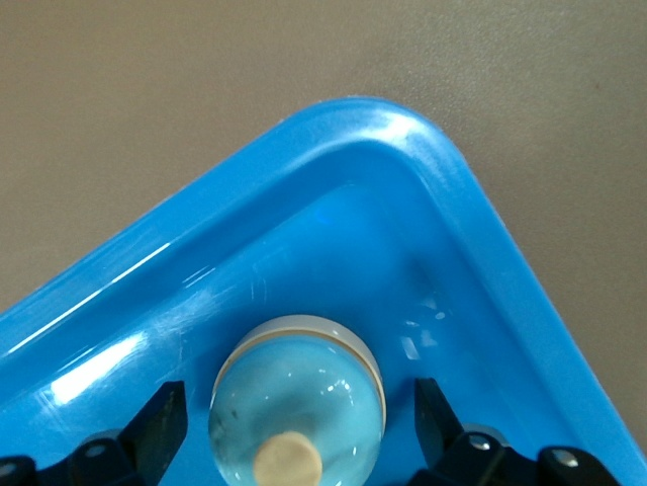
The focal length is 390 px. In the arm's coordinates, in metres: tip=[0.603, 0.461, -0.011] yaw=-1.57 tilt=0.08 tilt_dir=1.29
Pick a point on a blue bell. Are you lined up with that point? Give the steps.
Blue bell: at (298, 404)
Where the gripper would land: (300, 387)
Offset right in the picture ≈ 0.006 m
Offset up in the picture ≈ 0.014 m (as if seen from straight overhead; perspective puts the point's pixel below the landing spot)
Picture right, in the arm's axes = (cos(yaw), sin(yaw)) = (cos(-1.57), sin(-1.57)) = (0.001, -1.000)
Picture up, in the arm's axes = (-sin(yaw), cos(yaw)) = (1.000, 0.001)
Move = offset right · picture right + offset up · picture up = 0.006 · (0.001, -1.000) + 0.014 · (1.000, 0.001) = (0.014, -0.006) m
New position = tip + move = (0.603, 0.461) + (0.014, -0.006) = (0.617, 0.455) m
Distance to move = √(0.014² + (-0.006)²) = 0.015 m
Lined up (within 0.02 m)? 0.015 < 0.02, so yes
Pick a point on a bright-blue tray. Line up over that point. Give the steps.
Bright-blue tray: at (404, 137)
Where the gripper would land: (300, 387)
Offset right in the picture ≈ 0.038 m
Offset up in the picture ≈ 0.094 m
Picture right, in the arm's axes = (cos(yaw), sin(yaw)) = (cos(-1.57), sin(-1.57)) = (0.001, -1.000)
Picture up, in the arm's axes = (-sin(yaw), cos(yaw)) = (1.000, 0.001)
Move = offset right · picture right + offset up · picture up = 0.038 · (0.001, -1.000) + 0.094 · (1.000, 0.001) = (0.094, -0.038) m
New position = tip + move = (0.603, 0.461) + (0.094, -0.038) = (0.697, 0.423) m
Distance to move = √(0.094² + (-0.038)²) = 0.101 m
Already lined up (within 0.02 m)? 0.101 ≥ 0.02, so no
